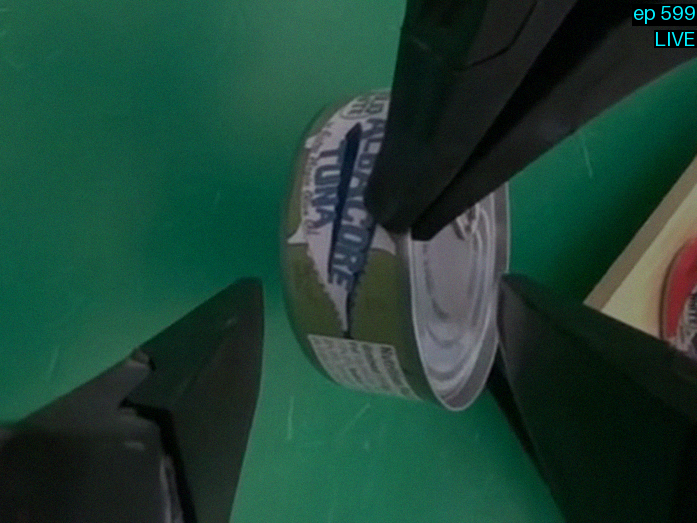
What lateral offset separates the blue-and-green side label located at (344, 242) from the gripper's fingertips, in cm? left: 0.7 centimeters
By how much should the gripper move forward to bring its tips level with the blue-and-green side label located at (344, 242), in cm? about 1.2 centimeters
